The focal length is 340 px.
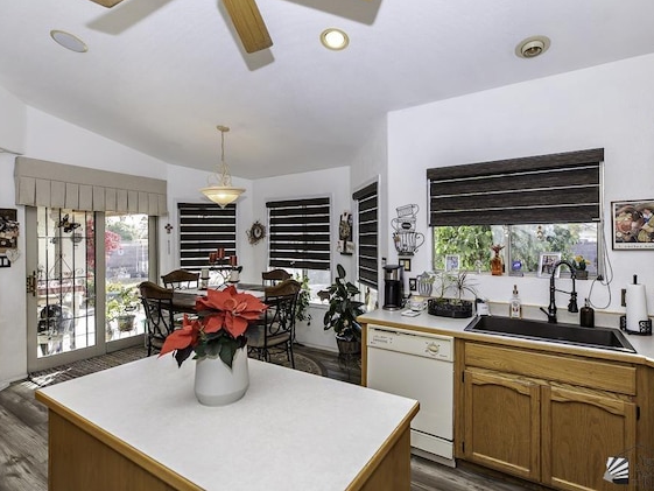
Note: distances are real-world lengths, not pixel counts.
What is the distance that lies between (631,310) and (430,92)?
2017 millimetres

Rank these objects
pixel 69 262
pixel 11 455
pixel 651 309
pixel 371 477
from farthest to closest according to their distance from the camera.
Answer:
1. pixel 69 262
2. pixel 11 455
3. pixel 651 309
4. pixel 371 477

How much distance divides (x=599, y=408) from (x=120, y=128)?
16.4ft

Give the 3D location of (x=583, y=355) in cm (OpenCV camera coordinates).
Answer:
(136, 58, 173)

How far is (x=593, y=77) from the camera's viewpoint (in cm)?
221

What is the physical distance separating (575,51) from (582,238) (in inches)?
48.4

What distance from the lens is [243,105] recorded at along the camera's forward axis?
3140 mm

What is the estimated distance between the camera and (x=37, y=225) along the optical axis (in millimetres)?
3954

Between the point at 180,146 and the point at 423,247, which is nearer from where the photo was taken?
the point at 423,247

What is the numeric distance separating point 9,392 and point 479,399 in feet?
14.0

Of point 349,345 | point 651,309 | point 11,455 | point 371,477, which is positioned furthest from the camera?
point 349,345

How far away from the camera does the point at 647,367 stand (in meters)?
1.60

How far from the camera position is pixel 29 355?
3852 millimetres

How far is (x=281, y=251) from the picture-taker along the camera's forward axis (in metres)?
5.28

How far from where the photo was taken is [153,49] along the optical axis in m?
2.55

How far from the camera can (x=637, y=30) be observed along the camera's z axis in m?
1.87

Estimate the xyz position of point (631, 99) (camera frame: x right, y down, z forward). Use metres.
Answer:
(1.98, -0.95, 2.11)

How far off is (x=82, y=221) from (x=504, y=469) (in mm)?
4950

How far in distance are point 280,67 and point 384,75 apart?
762mm

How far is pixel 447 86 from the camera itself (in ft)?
8.36

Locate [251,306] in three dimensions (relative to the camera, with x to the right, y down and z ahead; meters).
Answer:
(-0.25, 0.20, 1.17)

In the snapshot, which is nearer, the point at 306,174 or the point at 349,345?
the point at 349,345
